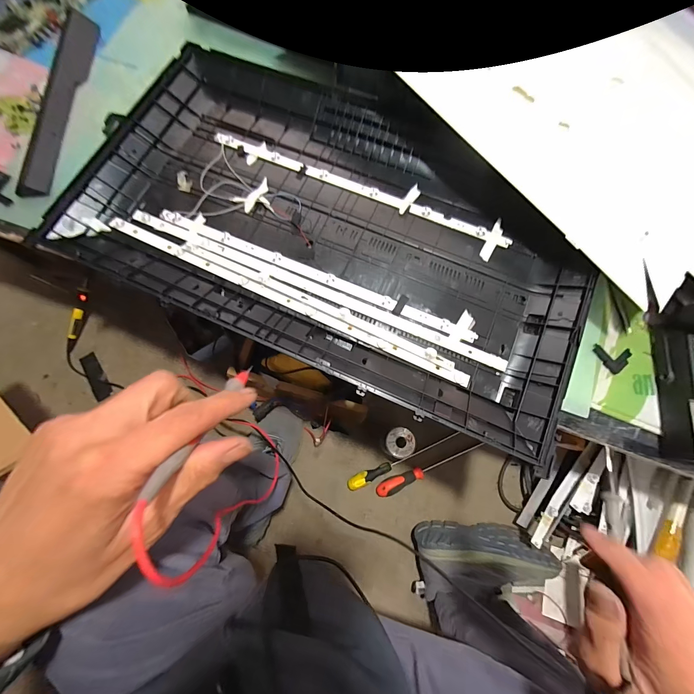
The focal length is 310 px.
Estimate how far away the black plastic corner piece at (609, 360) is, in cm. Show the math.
Endpoints: (594, 353), (632, 353)
Physical size: about 5.5 cm
Size in the image = 632 - 594 = 38 px
Distance from the camera = focal length * physical size / size in the image = 310 * 5.5 / 38 = 44.9 cm
